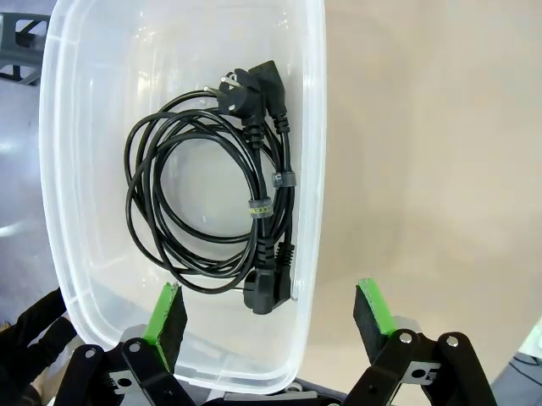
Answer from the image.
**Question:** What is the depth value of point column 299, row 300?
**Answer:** 19 cm

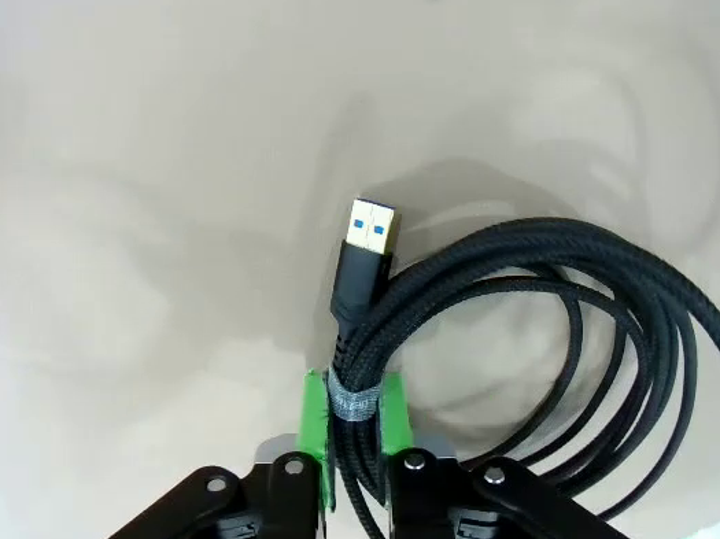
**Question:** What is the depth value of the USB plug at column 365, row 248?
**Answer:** 13 cm

